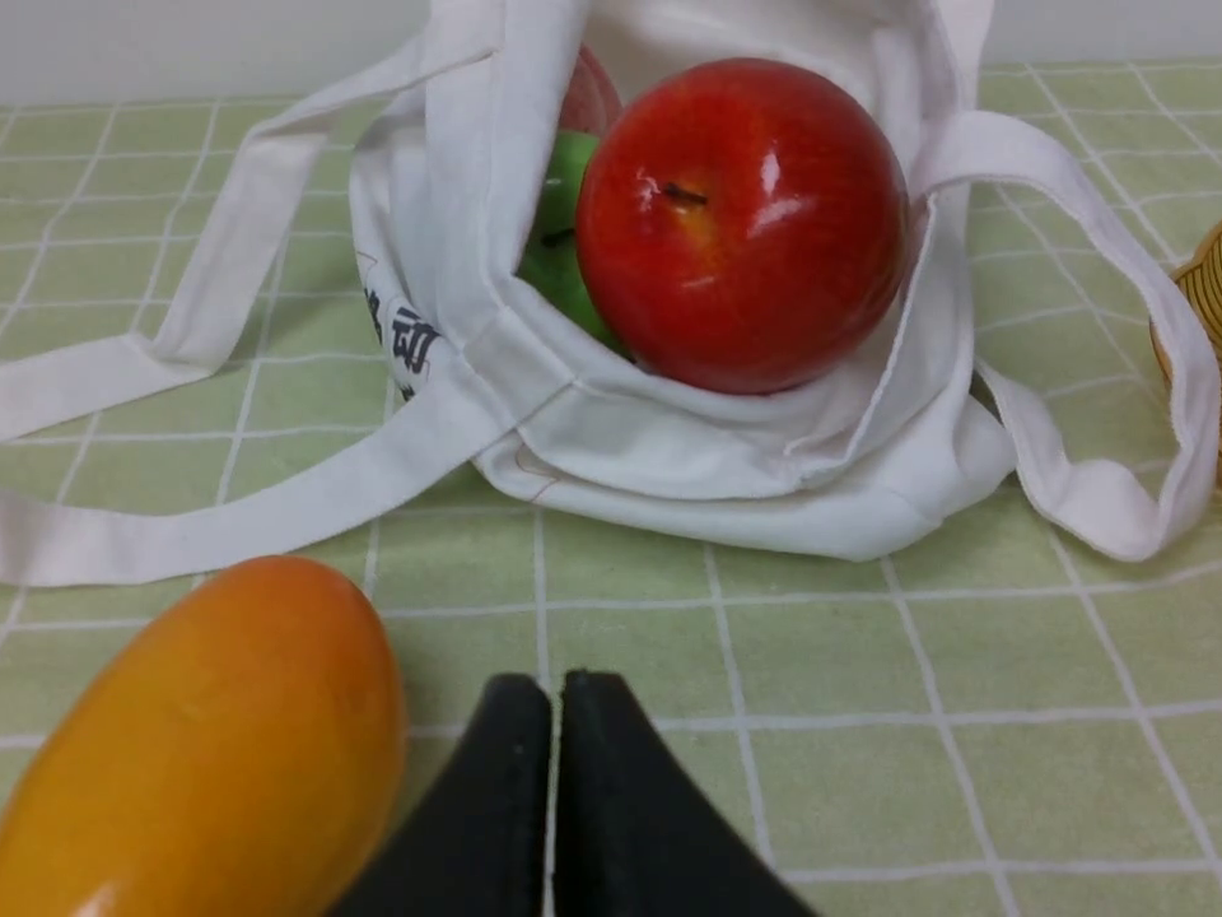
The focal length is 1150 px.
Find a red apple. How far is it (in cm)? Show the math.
Pixel: (744, 208)
Edges: (605, 318), (882, 133)
Apparent span = √((882 - 605)² + (318 - 133)²) = 333 px
Physical span ≈ 7.7 cm
Distance from the camera = focal length · physical span / apparent span = 1150 · 7.7 / 333 = 26.6 cm
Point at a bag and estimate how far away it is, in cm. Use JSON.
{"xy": [828, 469], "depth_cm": 28.1}
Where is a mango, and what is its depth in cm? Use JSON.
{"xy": [205, 791], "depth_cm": 20.1}
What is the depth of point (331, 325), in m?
0.412
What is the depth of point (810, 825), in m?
0.261
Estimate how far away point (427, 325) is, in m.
0.320
